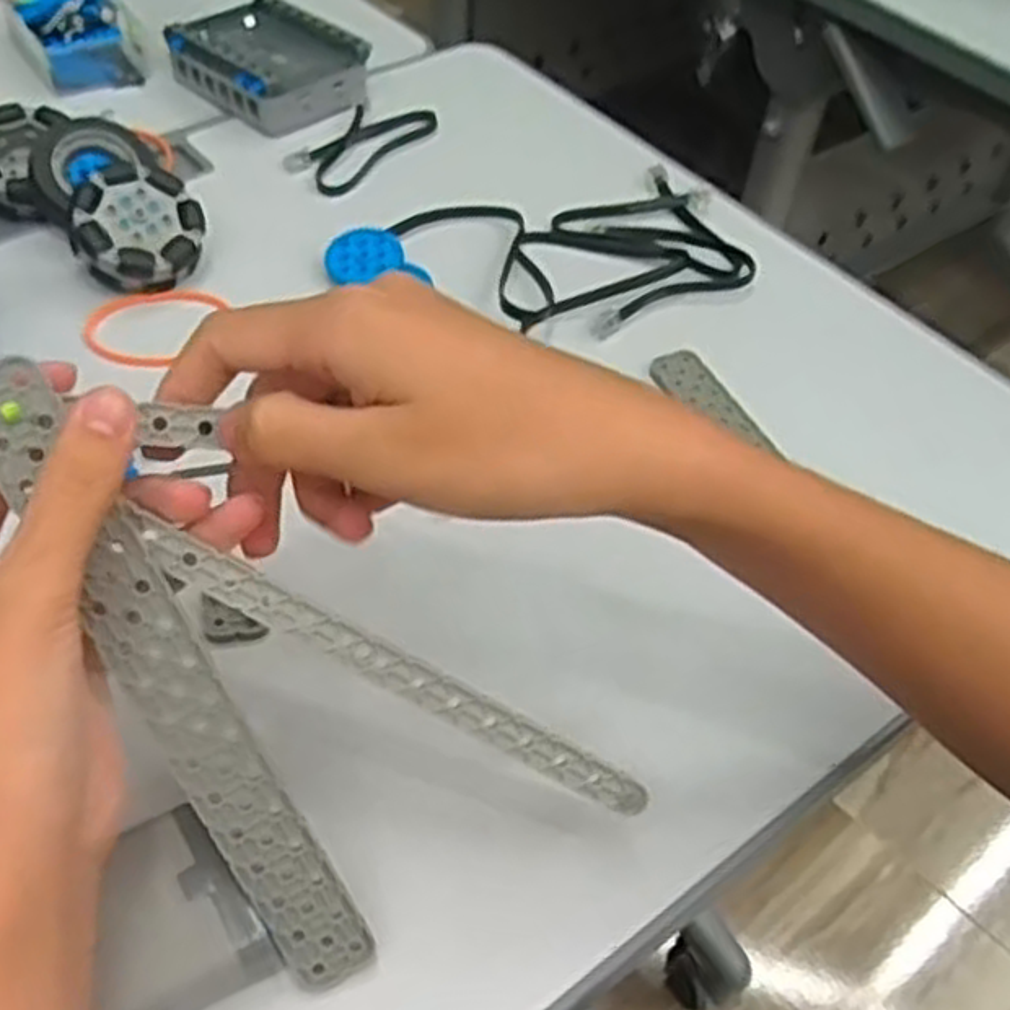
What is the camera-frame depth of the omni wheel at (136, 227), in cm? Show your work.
Edges: (66, 229), (208, 229)
True size parallel to the image plane: about 6.9 cm
Size in pixels = 208 - 66 = 142 px
Focal length: about 1100 px
Distance from the camera = focal length * true size / size in pixels = 1100 * 6.9 / 142 = 53.5 cm
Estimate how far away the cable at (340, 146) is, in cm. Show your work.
Edges: (316, 190), (431, 110)
True size parallel to the image plane: about 8.1 cm
Size in pixels = sqrt((431 - 316)^2 + (190 - 110)^2) = 140 px
Distance from the camera = focal length * true size / size in pixels = 1100 * 8.1 / 140 = 63.6 cm
